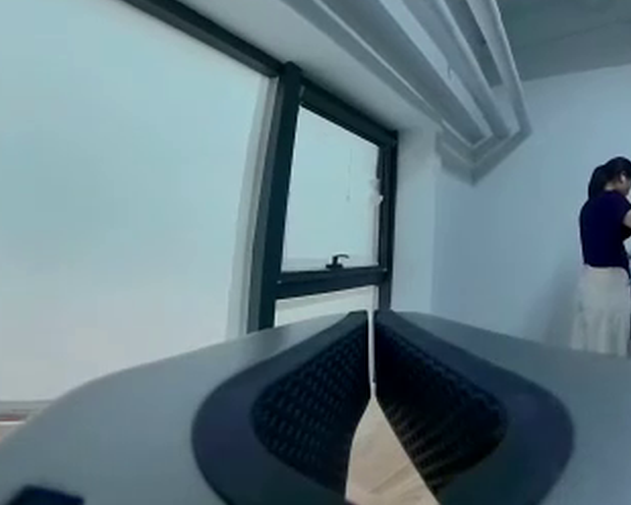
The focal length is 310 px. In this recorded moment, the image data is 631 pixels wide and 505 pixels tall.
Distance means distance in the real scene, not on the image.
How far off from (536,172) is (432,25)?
65.81 inches

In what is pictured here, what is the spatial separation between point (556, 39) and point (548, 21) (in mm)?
231

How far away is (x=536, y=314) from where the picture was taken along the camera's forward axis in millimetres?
2052

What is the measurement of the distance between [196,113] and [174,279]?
0.558 m

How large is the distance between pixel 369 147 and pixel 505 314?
1708 mm

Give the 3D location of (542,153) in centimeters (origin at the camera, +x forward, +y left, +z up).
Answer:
(194.8, -179.8, 69.0)

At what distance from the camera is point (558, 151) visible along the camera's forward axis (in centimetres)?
185.9

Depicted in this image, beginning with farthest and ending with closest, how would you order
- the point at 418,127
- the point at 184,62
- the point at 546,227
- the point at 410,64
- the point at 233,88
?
the point at 546,227, the point at 418,127, the point at 410,64, the point at 233,88, the point at 184,62

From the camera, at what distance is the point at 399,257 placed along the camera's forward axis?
5.892 ft

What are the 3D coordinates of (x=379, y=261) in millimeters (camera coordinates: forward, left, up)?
(1831, -376, -63)

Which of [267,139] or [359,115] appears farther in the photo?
[359,115]

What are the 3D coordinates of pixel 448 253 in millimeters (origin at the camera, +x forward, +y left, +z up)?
(1837, -823, -35)

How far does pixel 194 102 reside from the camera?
0.948 meters

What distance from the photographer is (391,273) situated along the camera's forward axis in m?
1.833

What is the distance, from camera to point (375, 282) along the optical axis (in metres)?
1.782

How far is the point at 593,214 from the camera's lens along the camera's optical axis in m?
1.205

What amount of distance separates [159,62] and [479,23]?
4.092 ft

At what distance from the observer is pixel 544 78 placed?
1867mm

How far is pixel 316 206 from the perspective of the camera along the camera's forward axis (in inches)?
56.39

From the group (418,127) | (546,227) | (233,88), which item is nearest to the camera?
(233,88)

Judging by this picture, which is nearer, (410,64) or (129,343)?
(129,343)

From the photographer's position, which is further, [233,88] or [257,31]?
[233,88]

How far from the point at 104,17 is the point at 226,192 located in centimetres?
70.7
